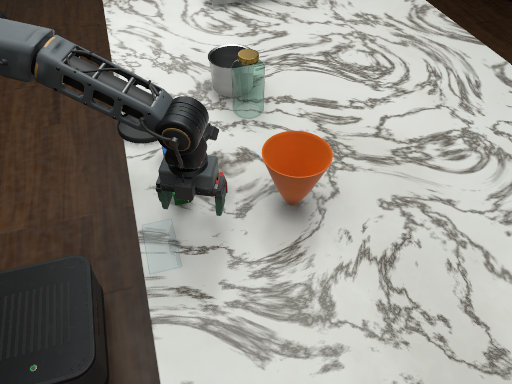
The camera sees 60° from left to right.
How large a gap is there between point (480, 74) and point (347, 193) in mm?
661

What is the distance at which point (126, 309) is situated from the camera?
171.9cm

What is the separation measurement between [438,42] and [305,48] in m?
0.43

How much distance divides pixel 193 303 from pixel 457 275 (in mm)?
477

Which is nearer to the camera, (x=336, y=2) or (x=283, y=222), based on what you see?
(x=283, y=222)

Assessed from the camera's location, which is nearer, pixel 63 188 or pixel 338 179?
pixel 338 179

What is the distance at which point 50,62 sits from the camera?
63.5cm

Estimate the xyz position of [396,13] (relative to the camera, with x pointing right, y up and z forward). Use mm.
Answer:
(493, 626, 1554)

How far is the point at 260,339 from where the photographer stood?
716mm

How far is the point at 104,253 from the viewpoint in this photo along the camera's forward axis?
190.2 cm

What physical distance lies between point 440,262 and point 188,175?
0.49 metres

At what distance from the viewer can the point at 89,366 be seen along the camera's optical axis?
1315 millimetres

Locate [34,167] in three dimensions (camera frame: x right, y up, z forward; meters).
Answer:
(-1.134, 0.125, 2.268)

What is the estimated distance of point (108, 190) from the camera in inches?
85.09

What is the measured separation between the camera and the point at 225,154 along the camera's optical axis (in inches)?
40.44

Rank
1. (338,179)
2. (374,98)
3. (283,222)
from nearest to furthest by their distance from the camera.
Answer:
(283,222) < (338,179) < (374,98)

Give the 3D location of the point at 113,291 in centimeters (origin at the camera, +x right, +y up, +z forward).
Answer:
(-57.1, -39.8, 177.4)

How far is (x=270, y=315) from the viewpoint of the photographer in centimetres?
74.6

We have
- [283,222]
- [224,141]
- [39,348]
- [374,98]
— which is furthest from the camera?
[39,348]

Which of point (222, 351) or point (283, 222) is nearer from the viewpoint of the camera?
point (222, 351)

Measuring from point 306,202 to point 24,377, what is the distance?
1.00 metres

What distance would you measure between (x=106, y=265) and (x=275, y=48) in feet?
3.71

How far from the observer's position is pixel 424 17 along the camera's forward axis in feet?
5.03
